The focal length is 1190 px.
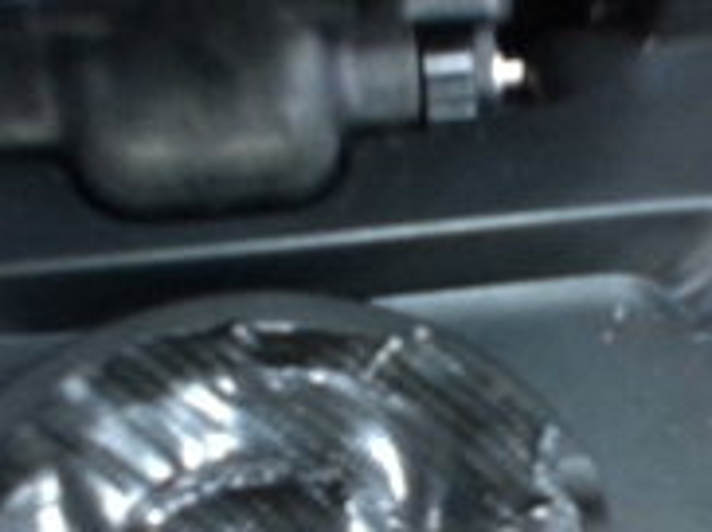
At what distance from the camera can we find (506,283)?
112 millimetres

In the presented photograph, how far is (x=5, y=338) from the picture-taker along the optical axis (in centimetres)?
10.6

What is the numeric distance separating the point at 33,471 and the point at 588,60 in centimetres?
6.1

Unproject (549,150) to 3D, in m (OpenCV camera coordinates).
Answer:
(0.017, -0.010, 0.107)

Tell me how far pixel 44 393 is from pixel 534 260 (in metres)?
0.04

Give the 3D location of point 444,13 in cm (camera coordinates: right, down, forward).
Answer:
(0.8, -2.1, 10.3)

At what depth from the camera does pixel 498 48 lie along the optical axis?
0.373ft

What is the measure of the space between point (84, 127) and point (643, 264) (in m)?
0.05

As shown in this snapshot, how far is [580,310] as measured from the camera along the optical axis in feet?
0.36

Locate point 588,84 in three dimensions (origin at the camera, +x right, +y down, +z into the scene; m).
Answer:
(0.022, -0.017, 0.111)

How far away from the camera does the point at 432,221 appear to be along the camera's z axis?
10.4 cm

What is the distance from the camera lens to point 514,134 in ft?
0.35

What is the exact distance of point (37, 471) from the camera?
0.09m

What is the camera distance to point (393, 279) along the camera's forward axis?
0.354 ft

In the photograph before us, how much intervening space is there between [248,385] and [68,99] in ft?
0.09

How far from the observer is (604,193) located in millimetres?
106
